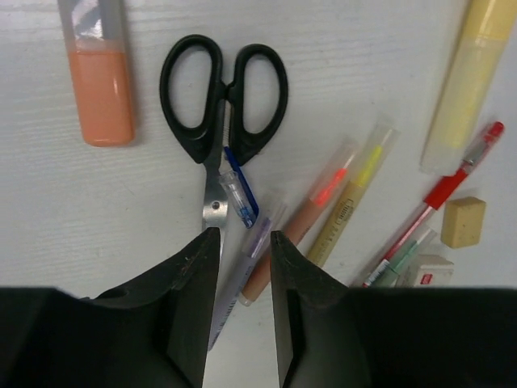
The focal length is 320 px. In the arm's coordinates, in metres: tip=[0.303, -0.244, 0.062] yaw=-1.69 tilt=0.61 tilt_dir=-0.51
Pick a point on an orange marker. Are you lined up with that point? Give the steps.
Orange marker: at (92, 23)
Where the gripper would land, going straight down: (229, 207)
Offset right in the picture ≈ -0.058 m
Offset up in the picture ≈ 0.092 m
Picture right, in the arm's axes = (cos(yaw), sin(yaw)) = (cos(-1.69), sin(-1.69)) = (-0.119, -0.993)
Picture up, in the arm's axes = (-sin(yaw), cos(yaw)) = (0.993, -0.119)
Move = offset right · picture right + offset up · picture up = -0.058 · (-0.119, -0.993) + 0.092 · (0.993, -0.119) = (0.098, 0.047) m
Goal = tip + move = (0.303, -0.244) + (0.098, 0.047) = (0.401, -0.197) m
Length of the move = √(0.098² + 0.047²) = 0.109 m
Lined up (within 0.02 m)? 0.109 ≥ 0.02, so no
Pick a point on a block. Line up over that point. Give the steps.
Block: at (464, 214)
Where the gripper would land, going straight down: (229, 207)
Offset right in the picture ≈ 0.155 m
Offset up in the picture ≈ -0.012 m
Picture right, in the arm's axes = (cos(yaw), sin(yaw)) = (cos(-1.69), sin(-1.69)) = (-0.119, -0.993)
Picture up, in the arm's axes = (-sin(yaw), cos(yaw)) = (0.993, -0.119)
Move = offset right · picture right + offset up · picture up = 0.155 · (-0.119, -0.993) + (-0.012) · (0.993, -0.119) = (-0.030, -0.152) m
Goal = tip + move = (0.303, -0.244) + (-0.030, -0.152) = (0.273, -0.396) m
Length of the move = √((-0.030)² + (-0.152)²) = 0.155 m
Lined up already (within 0.02 m)? 0.155 ≥ 0.02, so no
